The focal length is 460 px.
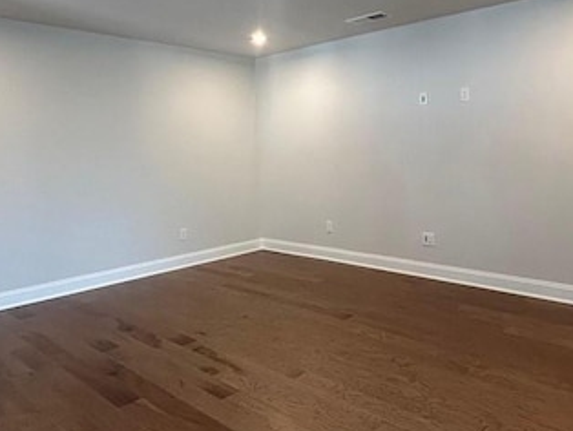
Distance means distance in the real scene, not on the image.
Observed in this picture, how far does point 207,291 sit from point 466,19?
3.37 m

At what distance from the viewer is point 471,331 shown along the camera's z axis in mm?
3146

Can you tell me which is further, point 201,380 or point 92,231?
point 92,231

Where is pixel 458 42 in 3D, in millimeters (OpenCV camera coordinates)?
(1575, -1580, 3967)

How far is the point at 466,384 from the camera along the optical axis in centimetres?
249

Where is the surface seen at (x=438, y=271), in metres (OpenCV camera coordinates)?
(1.45, 0.49, 4.36)

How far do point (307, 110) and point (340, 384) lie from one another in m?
3.45

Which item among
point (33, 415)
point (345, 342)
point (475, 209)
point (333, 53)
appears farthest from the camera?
point (333, 53)

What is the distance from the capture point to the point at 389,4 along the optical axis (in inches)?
143

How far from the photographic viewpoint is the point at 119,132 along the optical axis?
182 inches

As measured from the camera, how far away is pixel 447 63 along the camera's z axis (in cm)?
407

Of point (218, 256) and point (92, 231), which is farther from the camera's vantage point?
point (218, 256)

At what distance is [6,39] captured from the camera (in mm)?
3885

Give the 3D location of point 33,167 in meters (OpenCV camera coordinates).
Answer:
(-2.17, -0.45, 4.15)

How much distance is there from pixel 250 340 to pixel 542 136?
274cm

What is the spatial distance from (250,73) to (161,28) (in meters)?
1.68

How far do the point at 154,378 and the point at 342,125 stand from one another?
3.24 metres

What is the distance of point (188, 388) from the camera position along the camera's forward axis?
8.53 feet

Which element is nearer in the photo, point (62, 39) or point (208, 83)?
point (62, 39)

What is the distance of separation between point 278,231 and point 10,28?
344 cm

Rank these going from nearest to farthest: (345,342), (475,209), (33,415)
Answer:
(33,415), (345,342), (475,209)

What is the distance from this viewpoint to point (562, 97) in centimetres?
344

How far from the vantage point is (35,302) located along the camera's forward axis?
165 inches
